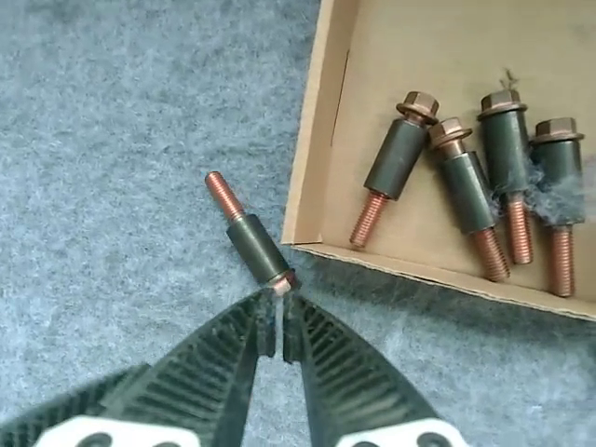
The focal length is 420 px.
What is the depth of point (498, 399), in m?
0.19
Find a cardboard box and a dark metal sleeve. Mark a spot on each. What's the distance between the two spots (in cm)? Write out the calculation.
Cardboard box: pixel (379, 50), depth ≈ 20.9 cm
Dark metal sleeve: pixel (402, 146), depth ≈ 18.9 cm
Difference in the image plane ≈ 5.2 cm
Depth difference = 20.9 - 18.9 = 2.0 cm
Total distance = √(difference in the image plane² + depth difference²) = √(5.2² + 2.0²) = 5.6 cm
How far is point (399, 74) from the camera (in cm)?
20.6
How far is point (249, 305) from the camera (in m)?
0.11
